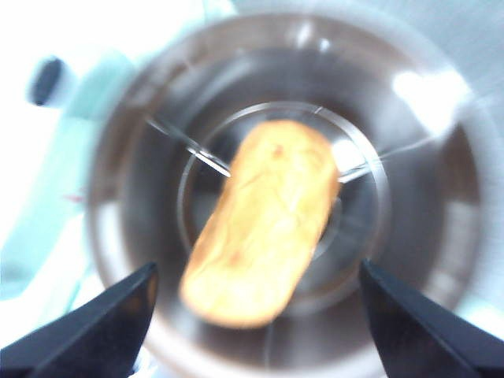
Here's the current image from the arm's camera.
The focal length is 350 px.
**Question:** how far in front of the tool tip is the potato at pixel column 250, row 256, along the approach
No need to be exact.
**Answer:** 0.02 m.

